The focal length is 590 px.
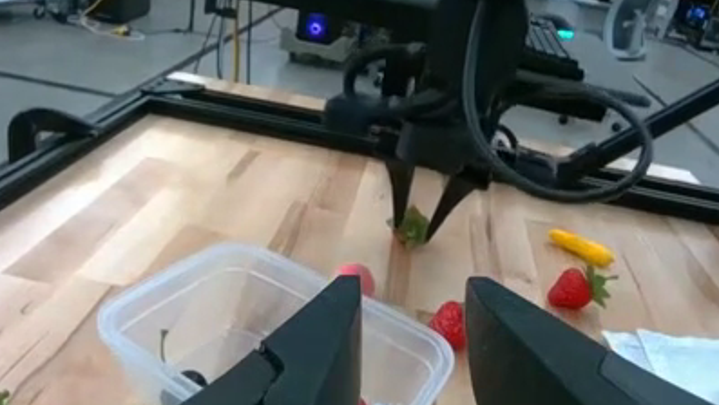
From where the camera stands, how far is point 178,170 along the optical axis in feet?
1.880

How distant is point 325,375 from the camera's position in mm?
68

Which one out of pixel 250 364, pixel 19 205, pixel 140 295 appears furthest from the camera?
pixel 19 205

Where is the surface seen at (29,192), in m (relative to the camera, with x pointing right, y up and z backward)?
(-0.278, 0.008, -0.492)

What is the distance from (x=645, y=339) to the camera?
459 millimetres

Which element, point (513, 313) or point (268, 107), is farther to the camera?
point (268, 107)

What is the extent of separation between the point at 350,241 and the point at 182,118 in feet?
0.985

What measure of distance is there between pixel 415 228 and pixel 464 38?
145 millimetres

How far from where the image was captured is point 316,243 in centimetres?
49.7

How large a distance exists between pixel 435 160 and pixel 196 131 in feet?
1.241

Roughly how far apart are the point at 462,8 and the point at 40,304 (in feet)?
1.061

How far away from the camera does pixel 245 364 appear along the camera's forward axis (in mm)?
70

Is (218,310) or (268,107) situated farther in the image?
(268,107)

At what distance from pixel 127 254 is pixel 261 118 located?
284mm

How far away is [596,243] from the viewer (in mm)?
557

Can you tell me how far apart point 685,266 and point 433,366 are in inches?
15.35

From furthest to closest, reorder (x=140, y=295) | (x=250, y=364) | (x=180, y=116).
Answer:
(x=180, y=116) > (x=140, y=295) > (x=250, y=364)

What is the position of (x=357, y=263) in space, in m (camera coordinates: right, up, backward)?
(-0.002, -0.049, -0.478)

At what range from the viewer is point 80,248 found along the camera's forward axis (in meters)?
0.437

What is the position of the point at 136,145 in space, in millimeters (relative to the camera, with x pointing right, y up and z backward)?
(-231, 59, -608)

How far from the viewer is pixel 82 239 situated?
1.465 ft

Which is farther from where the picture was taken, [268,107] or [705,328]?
[268,107]

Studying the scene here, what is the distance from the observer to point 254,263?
38.2 cm
